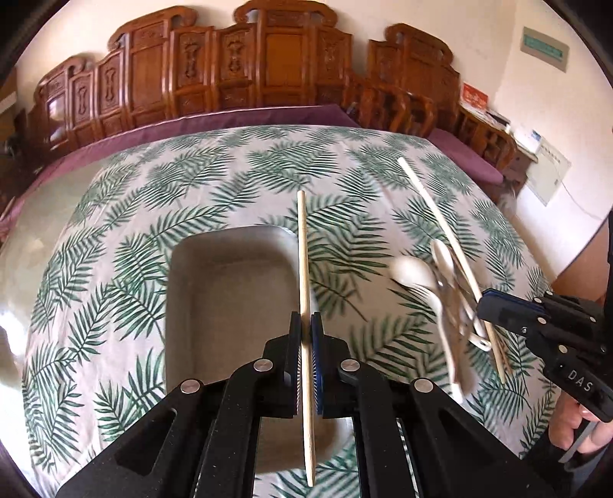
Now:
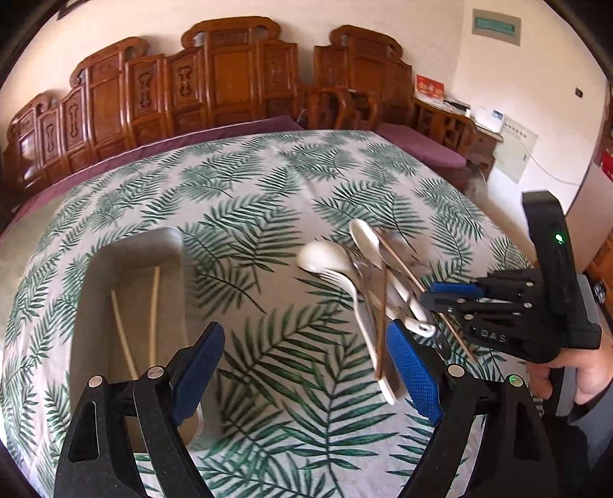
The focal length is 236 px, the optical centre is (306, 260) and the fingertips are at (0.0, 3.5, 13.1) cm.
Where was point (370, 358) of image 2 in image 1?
[447, 365]
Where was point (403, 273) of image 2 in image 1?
[470, 295]
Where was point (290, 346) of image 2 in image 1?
[389, 352]
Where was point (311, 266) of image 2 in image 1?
[404, 280]
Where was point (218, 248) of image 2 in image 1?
[313, 250]
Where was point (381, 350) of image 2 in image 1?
[457, 360]
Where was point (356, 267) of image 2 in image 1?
[441, 286]
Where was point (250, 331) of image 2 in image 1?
[355, 338]
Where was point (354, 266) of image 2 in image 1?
[438, 285]
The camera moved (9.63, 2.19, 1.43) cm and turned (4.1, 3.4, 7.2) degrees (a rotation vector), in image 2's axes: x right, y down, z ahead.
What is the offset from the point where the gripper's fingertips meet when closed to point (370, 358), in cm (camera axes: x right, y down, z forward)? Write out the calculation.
Same point in image 1: (447, 365)
Lens distortion: too large to triangulate
Depth by eye: about 19.2 cm
Right of the camera: about 5.8 cm
Down from the camera: about 8.7 cm
Offset = (right, down, depth) - fingertips = (5.8, 8.7, 19.2) - (0.0, 3.5, 13.1) = (5.8, 5.2, 6.1) cm
If I closed now, would that point be between the fingertips? no
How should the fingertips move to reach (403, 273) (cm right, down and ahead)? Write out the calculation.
Same point in image 1: (470, 295)
Lens distortion: too large to triangulate
Depth by eye: about 25.1 cm
Right of the camera: about 11.0 cm
Down from the camera: about 1.5 cm
Offset = (right, down, depth) - fingertips = (11.0, 1.5, 25.1) - (0.0, 3.5, 13.1) = (11.0, -2.0, 12.0) cm
If I closed now, would that point be between the fingertips? no
